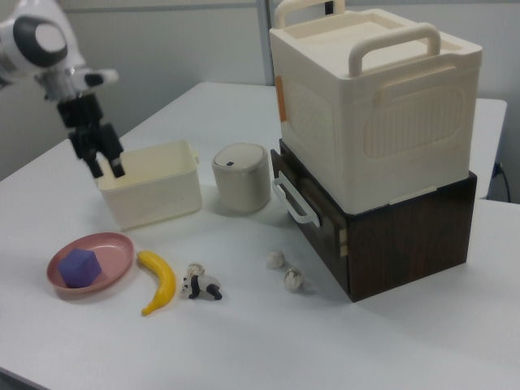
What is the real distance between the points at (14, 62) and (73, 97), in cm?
13.0
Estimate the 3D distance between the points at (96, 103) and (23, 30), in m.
0.186
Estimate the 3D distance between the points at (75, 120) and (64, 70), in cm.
9.1
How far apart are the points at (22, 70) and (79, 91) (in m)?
0.116
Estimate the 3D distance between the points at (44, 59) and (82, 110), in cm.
12.3
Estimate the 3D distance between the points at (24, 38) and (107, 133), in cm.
20.7
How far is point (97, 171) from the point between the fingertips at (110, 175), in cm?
4.5
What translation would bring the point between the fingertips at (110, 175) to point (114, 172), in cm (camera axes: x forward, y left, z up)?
-4.5, -2.3, 0.4
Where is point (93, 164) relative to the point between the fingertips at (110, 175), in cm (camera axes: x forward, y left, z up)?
2.2, 4.1, 2.4
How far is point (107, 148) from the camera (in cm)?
90.9
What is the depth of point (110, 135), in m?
0.910
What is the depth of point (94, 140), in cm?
93.2
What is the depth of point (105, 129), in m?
0.905
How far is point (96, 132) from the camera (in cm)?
92.2
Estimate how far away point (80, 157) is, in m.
1.007
